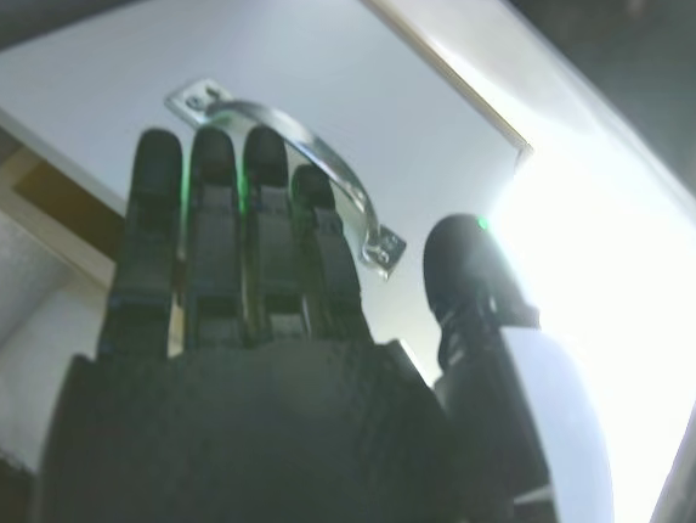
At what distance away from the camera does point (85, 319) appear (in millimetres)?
391

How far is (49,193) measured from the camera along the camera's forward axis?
23.4 centimetres

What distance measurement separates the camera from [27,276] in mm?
319

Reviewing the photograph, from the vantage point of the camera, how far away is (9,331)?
0.35 metres

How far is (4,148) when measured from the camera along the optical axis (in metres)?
0.21

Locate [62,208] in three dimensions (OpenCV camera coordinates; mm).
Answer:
(-173, -32, 236)

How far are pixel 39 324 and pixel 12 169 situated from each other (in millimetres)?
222

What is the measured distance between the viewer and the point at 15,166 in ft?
0.73

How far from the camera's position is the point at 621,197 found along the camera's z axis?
62.2cm

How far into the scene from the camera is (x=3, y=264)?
279 millimetres

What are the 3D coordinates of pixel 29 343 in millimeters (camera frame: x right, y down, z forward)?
(-313, 80, 369)

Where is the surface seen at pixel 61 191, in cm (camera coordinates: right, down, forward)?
(-17.6, -4.3, 23.9)

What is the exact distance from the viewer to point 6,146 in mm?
214
